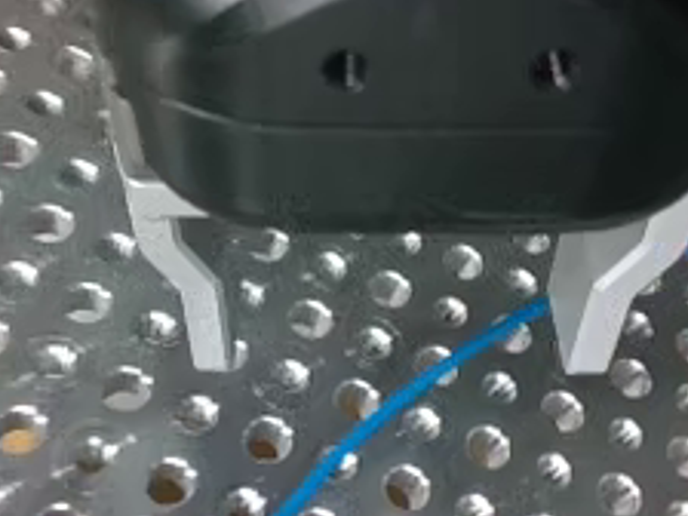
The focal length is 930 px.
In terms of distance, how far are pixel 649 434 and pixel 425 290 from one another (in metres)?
0.06

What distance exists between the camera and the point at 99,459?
0.541 ft

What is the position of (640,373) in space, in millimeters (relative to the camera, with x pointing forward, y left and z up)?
(205, -65, -25)

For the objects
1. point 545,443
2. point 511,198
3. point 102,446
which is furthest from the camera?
point 545,443

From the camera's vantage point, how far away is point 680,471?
0.19 m

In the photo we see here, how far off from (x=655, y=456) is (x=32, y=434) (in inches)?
4.91

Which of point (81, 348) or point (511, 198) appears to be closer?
point (511, 198)

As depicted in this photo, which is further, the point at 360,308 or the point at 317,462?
the point at 360,308

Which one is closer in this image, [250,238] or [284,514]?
[284,514]

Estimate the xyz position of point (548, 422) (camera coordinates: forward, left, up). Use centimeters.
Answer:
(19.3, -4.2, -3.4)

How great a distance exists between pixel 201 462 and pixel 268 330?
0.103 feet

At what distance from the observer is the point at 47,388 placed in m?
0.17

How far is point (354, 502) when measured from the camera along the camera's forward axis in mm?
172

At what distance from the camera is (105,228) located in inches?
7.54

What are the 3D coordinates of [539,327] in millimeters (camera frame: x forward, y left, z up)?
(205, -43, -15)

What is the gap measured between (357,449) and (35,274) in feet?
0.23

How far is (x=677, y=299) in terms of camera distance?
0.22m

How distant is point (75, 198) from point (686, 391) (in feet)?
0.45

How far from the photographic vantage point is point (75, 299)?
0.594 ft

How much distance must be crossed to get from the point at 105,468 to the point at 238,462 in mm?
24

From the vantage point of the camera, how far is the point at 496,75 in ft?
0.26

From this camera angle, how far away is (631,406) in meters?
0.20

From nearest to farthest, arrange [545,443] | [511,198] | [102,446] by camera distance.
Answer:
1. [511,198]
2. [102,446]
3. [545,443]
